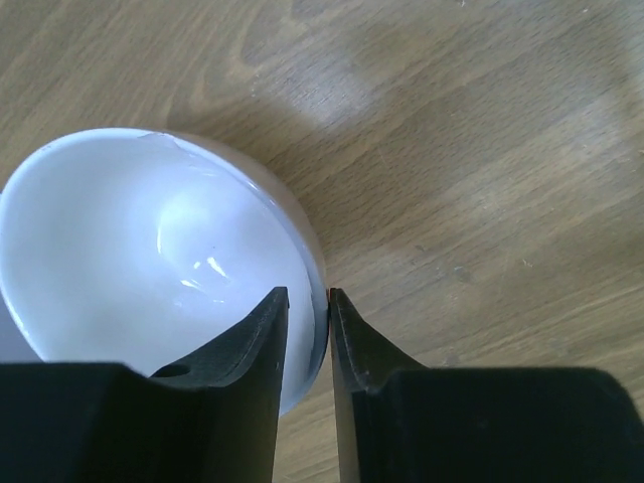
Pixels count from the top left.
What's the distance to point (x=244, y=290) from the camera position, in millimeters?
183 mm
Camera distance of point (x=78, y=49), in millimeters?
164 mm
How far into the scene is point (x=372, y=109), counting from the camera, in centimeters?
15.6 cm
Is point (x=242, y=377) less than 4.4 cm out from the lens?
Nope
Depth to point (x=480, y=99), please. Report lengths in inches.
5.9 in
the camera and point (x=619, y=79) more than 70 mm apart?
Yep
